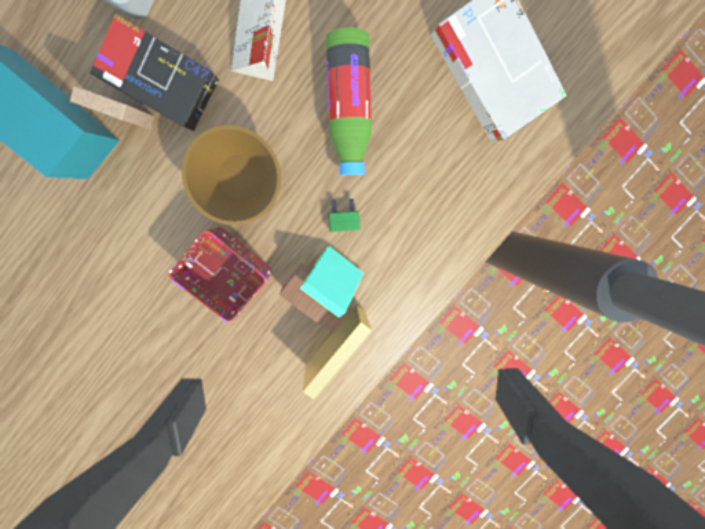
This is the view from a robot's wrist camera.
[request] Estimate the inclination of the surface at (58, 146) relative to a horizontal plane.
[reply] 1°
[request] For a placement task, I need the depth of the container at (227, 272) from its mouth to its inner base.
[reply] 5 cm
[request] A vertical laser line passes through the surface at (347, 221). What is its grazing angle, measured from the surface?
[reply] 90°
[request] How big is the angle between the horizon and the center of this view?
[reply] 78°
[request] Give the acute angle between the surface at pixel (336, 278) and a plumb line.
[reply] 38°
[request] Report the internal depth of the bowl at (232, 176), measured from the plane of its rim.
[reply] 5 cm
